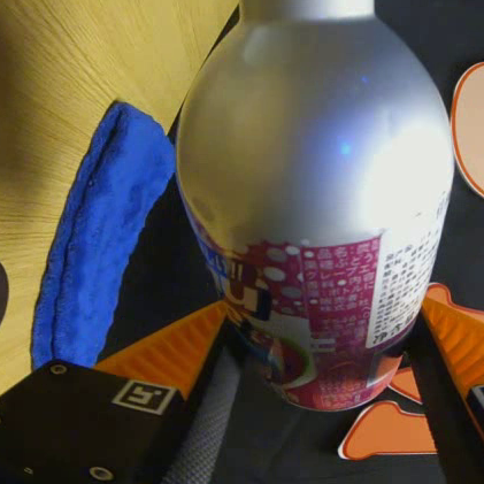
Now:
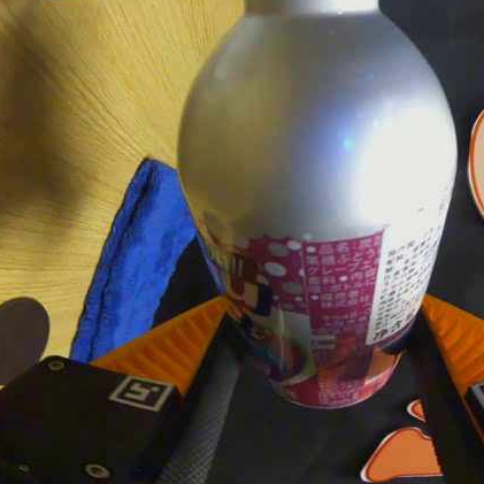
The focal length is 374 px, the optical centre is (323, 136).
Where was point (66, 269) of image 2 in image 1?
[26, 221]
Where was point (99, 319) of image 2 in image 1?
[62, 278]
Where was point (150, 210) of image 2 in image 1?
[117, 157]
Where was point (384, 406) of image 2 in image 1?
hidden
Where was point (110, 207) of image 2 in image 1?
[76, 153]
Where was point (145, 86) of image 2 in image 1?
[117, 24]
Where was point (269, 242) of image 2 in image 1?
on the gripper
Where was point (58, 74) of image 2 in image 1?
out of view
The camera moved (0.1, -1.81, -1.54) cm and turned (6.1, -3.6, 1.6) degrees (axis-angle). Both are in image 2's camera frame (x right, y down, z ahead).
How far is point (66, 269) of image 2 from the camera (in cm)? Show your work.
In image 1: (26, 221)
Lens distortion: too large to triangulate
Depth: about 19.3 cm
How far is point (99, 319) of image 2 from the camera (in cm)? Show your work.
In image 1: (62, 278)
Lens distortion: too large to triangulate
Depth: about 22.7 cm
